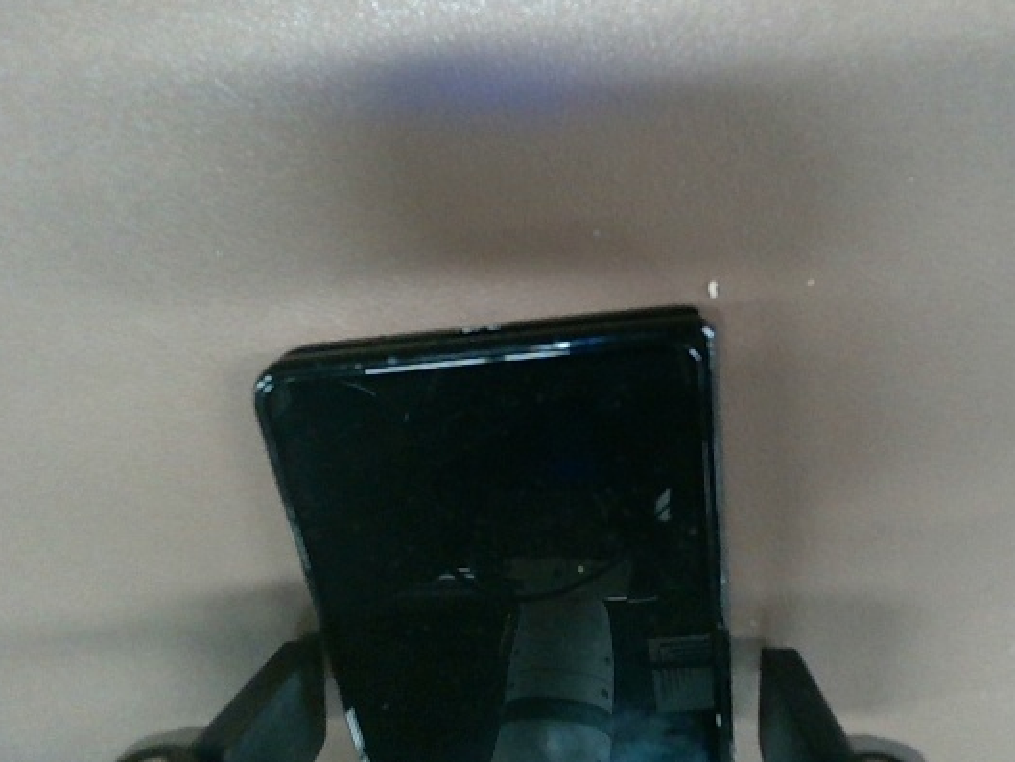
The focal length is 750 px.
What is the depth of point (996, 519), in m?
0.14
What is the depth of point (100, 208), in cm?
11.1
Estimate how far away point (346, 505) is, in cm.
12.2
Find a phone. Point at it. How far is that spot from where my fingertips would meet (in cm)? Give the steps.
Where the fingertips would meet: pixel (548, 665), depth ≈ 16.4 cm
Phone: pixel (501, 488), depth ≈ 12.1 cm
Ahead = object depth − fingertip depth = 12.1 − 16.4 = -4.3 cm
Right of the fingertips ≈ -0.5 cm
Down from the fingertips ≈ -4.4 cm
Straight-line distance = √(ahead² + right² + down²) = √((-4.3)² + (-0.5)² + (-4.4)²) = 6.2 cm
